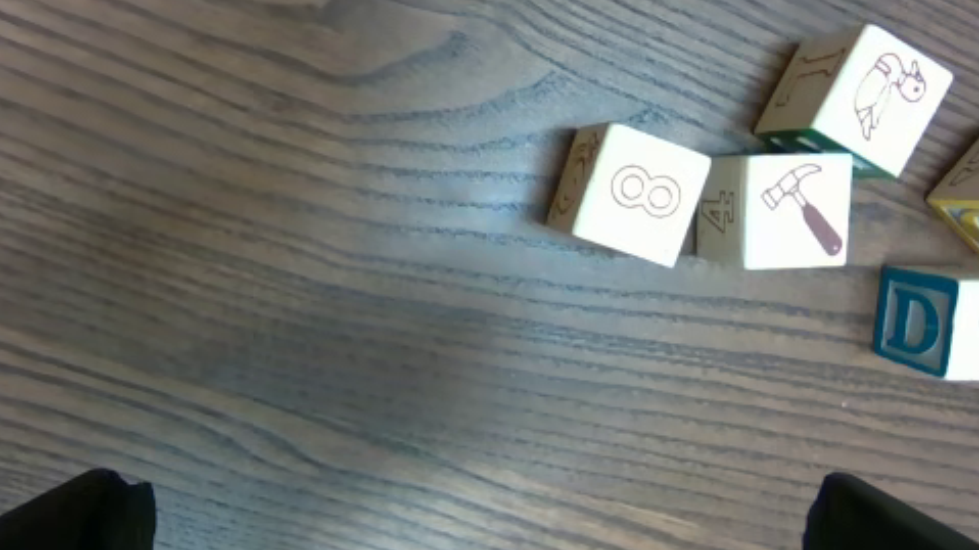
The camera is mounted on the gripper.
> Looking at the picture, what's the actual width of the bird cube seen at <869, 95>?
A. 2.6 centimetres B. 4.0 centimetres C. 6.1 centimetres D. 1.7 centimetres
B.
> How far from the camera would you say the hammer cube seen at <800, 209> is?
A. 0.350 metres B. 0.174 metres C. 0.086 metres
B.
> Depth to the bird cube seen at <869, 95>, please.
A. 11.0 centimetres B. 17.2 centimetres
B.
